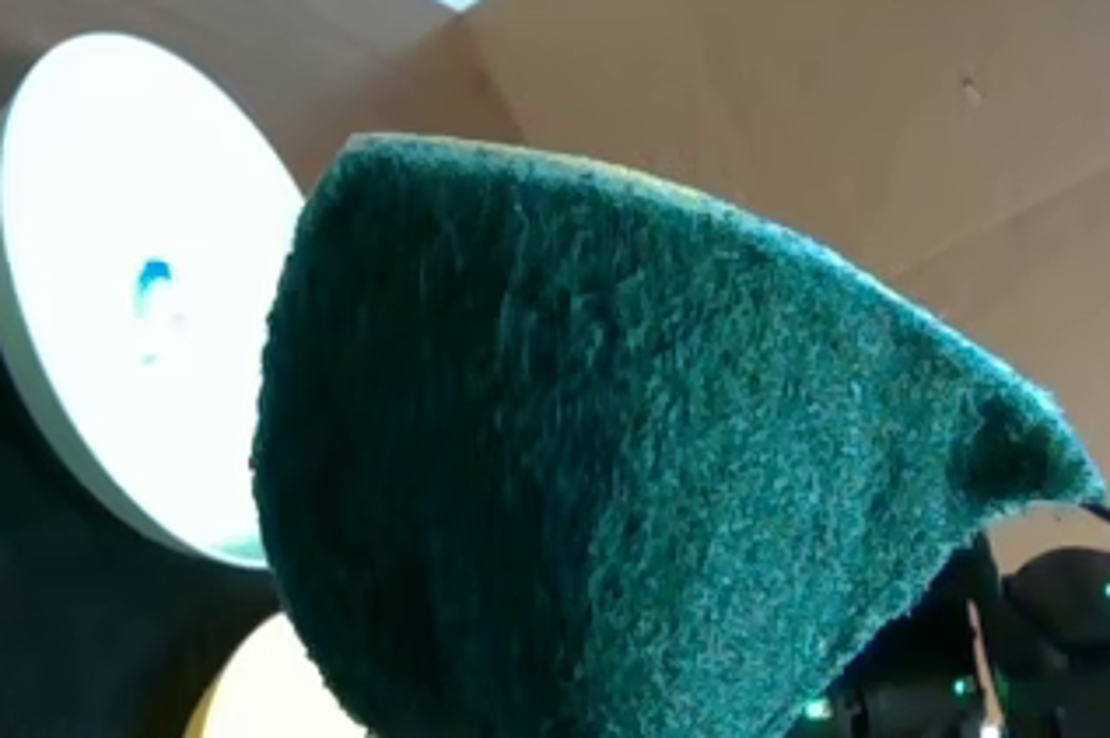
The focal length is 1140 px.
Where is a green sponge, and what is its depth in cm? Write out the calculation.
Position in the image: (642, 456)
Edges: (346, 149), (813, 693)
Span in pixels = √((813 - 346)² + (693 - 149)²) = 717 px
Physical span ≈ 5.5 cm
Distance = focal length × physical span / span in pixels = 1140 × 5.5 / 717 = 8.7 cm
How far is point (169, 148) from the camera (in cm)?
40.8
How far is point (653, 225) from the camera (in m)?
0.081
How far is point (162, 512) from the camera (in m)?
0.341
